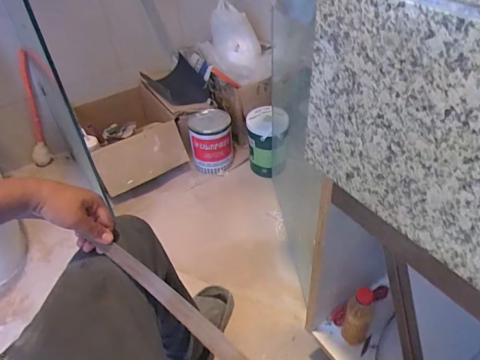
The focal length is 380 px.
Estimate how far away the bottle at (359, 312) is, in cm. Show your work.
Edges: (366, 286), (350, 345)
Real span ~ 12.3 cm
Apparent span = sqrt((366 - 350)**2 + (345 - 286)**2) = 61 px
Distance = focal length * real span / apparent span = 380 * 12.3 / 61 = 76.6 cm
